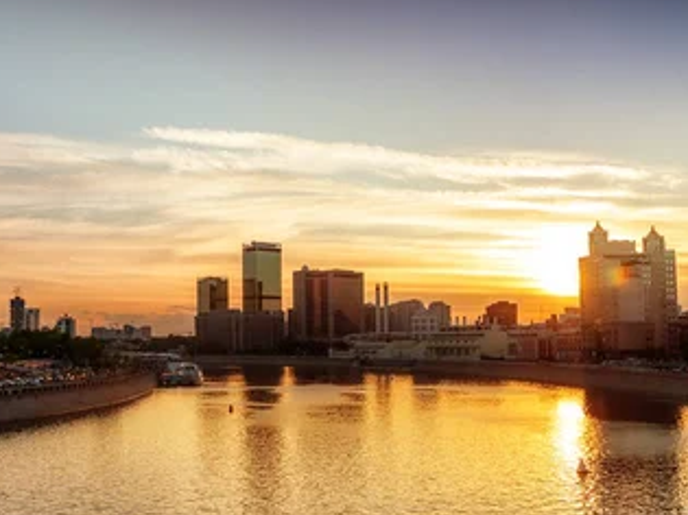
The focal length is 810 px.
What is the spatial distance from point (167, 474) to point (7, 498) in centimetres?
1470

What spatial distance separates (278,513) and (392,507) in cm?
807

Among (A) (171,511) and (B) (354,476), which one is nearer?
(A) (171,511)

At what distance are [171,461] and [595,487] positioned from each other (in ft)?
122

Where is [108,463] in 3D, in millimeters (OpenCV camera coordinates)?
(-21829, 19176, 72544)

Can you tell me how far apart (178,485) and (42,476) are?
12.2 meters

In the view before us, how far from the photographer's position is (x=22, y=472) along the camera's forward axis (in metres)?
67.5

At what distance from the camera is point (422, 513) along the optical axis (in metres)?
54.7

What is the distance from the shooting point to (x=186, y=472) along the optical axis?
69.4 meters

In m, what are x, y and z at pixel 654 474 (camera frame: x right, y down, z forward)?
(25.76, 18.39, 71.01)

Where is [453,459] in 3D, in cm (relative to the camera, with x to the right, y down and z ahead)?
(1025, 1948, 7884)

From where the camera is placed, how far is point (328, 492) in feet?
203

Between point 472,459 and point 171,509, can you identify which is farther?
point 472,459

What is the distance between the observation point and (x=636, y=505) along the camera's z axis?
59017 mm

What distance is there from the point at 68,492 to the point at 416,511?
2609cm

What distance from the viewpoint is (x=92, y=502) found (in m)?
55.9

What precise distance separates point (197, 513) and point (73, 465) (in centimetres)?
2263

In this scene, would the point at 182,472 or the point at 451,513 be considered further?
the point at 182,472

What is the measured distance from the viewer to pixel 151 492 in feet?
198

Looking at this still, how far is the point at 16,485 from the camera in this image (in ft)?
202

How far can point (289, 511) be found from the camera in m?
54.8
